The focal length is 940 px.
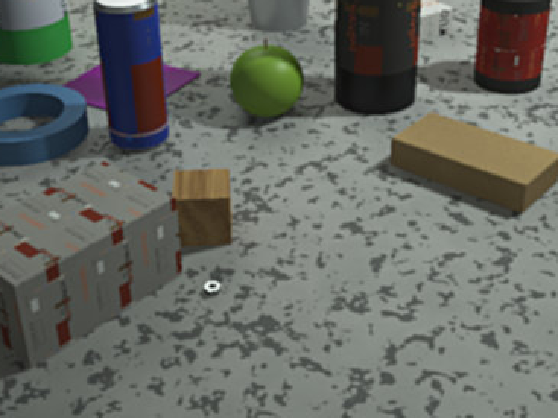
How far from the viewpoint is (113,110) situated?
0.79 m

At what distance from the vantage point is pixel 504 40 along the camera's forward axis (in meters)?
0.86

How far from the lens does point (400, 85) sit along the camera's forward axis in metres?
0.85

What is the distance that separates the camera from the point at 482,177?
2.386 feet

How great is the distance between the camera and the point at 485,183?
72.8cm

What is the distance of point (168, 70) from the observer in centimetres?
94.6

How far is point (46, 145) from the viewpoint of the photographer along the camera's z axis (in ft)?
2.61

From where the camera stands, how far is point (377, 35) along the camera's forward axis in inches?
32.12

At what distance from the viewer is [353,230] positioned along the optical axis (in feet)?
2.31
